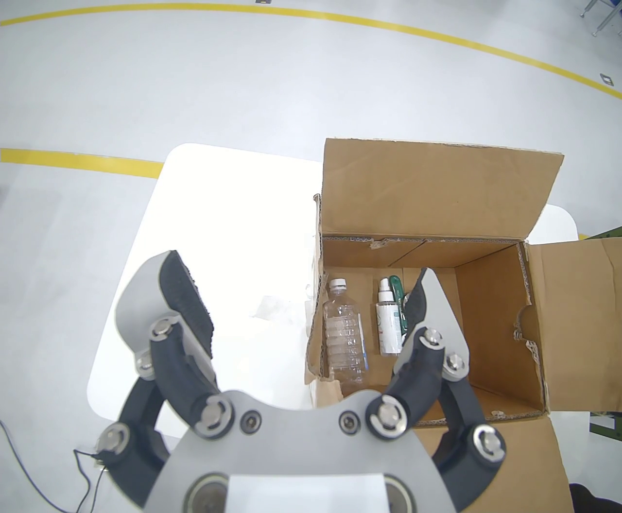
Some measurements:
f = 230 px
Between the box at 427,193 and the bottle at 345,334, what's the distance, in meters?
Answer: Approx. 0.246 meters
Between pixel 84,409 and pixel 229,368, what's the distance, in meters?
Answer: Approx. 1.043 meters
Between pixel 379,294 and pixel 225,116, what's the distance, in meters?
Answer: Approx. 1.357 meters
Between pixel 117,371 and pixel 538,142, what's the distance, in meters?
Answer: Approx. 2.224 meters
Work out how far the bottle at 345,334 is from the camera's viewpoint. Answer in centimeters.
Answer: Approx. 38.5 centimeters
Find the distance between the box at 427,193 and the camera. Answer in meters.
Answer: Approx. 0.282 meters
